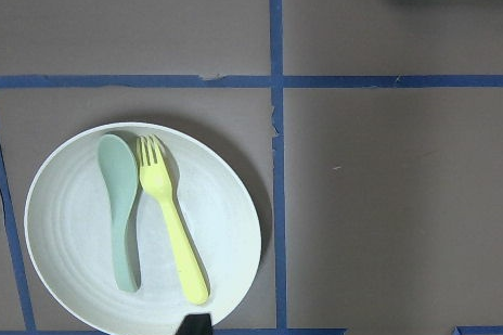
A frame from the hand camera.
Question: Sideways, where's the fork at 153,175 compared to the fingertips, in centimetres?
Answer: 16.0 cm to the left.

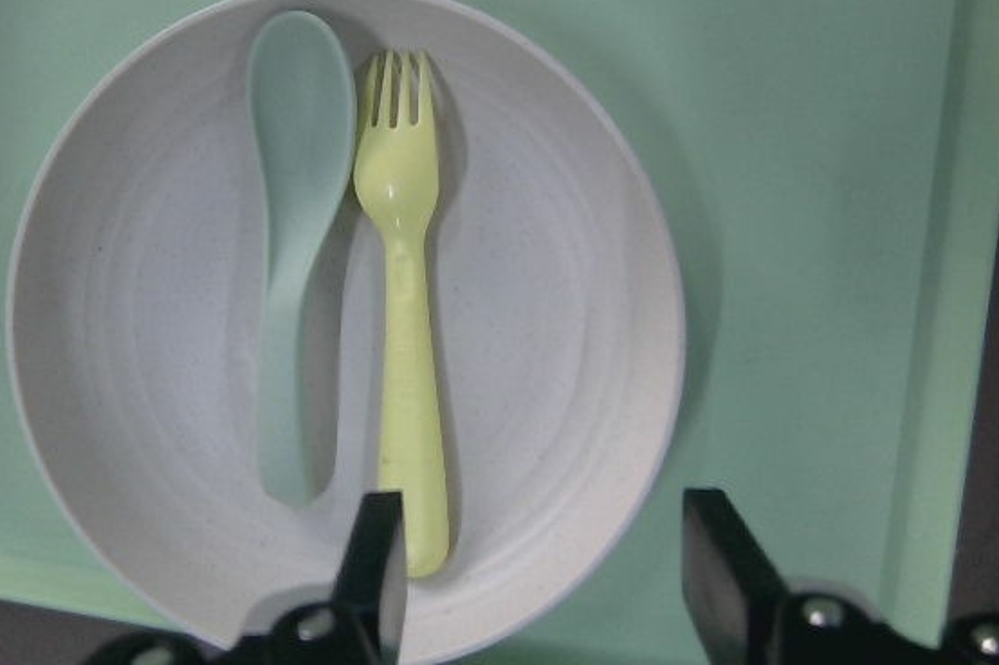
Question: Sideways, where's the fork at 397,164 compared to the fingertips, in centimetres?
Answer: 3.7 cm to the left.

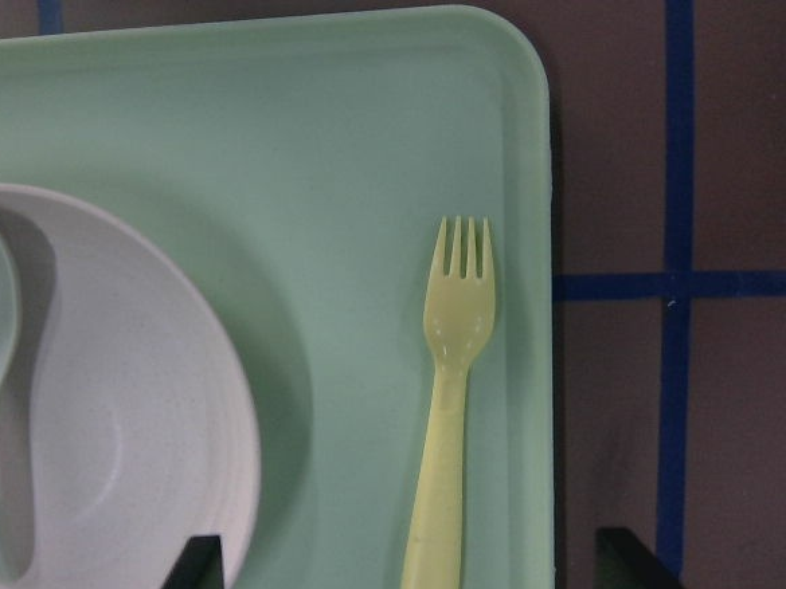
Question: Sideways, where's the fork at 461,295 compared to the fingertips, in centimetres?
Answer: 2.3 cm to the right.

